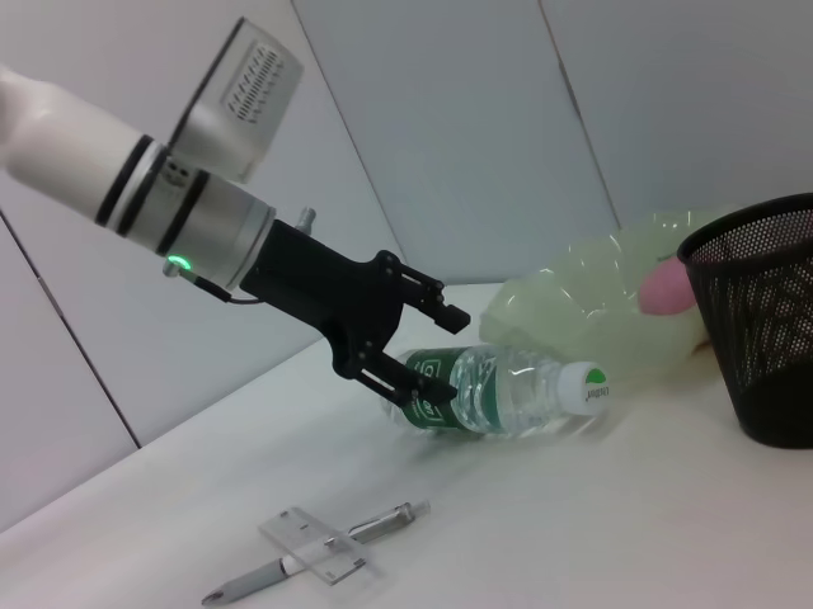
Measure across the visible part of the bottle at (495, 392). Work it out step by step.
True size ≈ 5.6 cm
Edge pixels: (494, 432), (498, 346)
Size in the image = √((498 - 494)² + (432 - 346)²) = 86 px
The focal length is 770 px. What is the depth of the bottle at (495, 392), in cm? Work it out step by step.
Depth = focal length · true size / size in the image = 770 · 5.6 / 86 = 50.1 cm
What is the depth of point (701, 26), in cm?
53.6
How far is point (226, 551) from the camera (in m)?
0.536
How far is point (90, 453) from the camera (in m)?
0.831
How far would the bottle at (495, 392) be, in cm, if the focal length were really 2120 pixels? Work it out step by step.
Depth = focal length · true size / size in the image = 2120 · 5.6 / 86 = 138.0 cm
